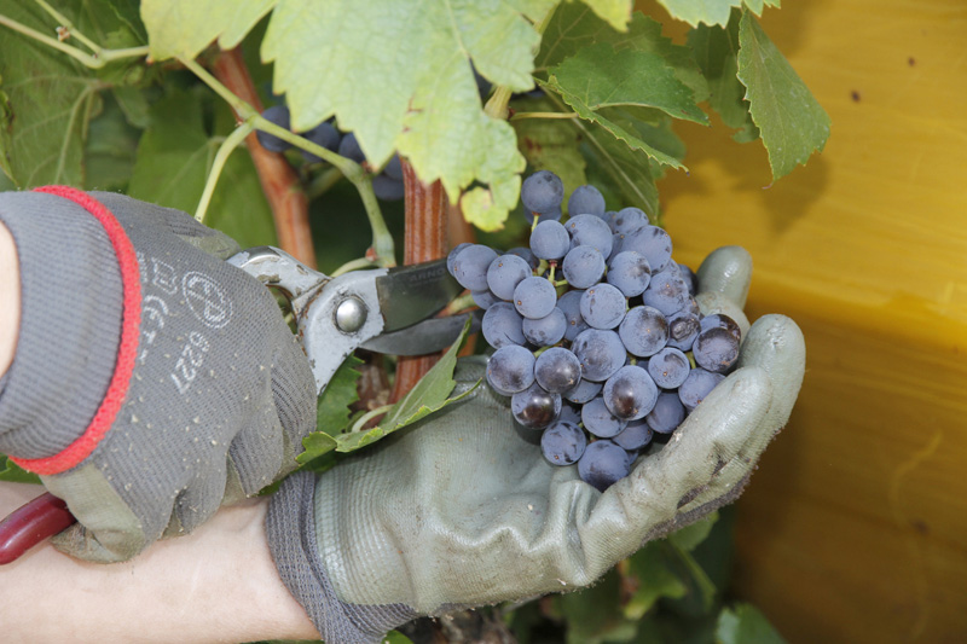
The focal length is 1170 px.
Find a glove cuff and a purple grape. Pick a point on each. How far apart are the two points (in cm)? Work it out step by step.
Glove cuff: at (313, 573), depth ≈ 45.5 cm
Purple grape: at (630, 393), depth ≈ 41.0 cm
Offset in the image plane ≈ 13.8 cm
Depth offset = 45.5 - 41.0 = 4.5 cm
Total distance = √(offset in the image plane² + depth offset²) = √(13.8² + 4.5²) = 14.5 cm
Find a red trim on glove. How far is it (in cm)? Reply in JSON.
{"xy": [123, 348], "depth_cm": 36.9}
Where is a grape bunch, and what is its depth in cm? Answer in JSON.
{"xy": [595, 330], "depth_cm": 41.9}
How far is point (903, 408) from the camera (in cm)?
57.5
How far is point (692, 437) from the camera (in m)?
0.398
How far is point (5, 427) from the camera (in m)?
0.357
